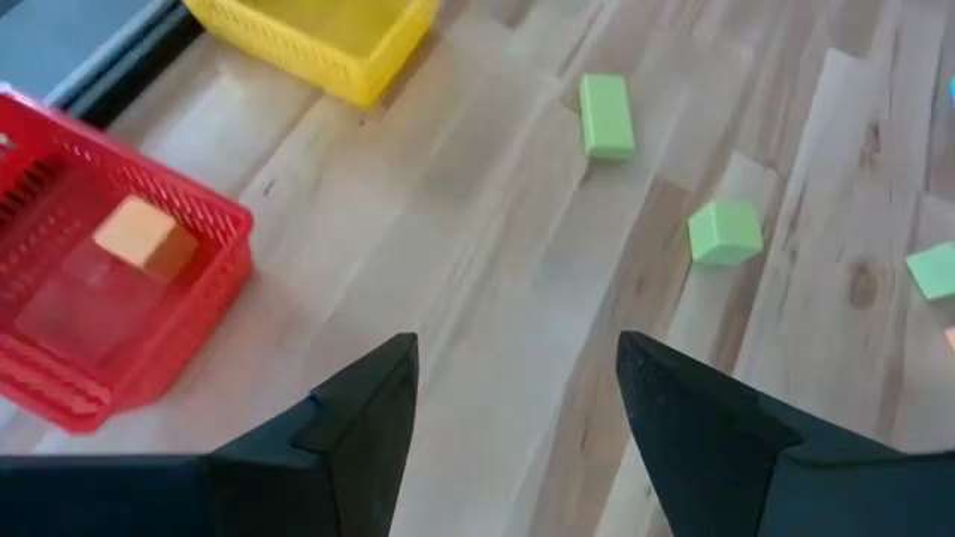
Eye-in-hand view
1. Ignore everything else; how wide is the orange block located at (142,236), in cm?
Around 3.0 cm, I'd say.
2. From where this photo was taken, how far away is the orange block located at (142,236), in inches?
I'd estimate 9.5 in.
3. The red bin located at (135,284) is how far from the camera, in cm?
About 26.4 cm.
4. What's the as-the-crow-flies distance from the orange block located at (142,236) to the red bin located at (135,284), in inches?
It's about 1.5 in.
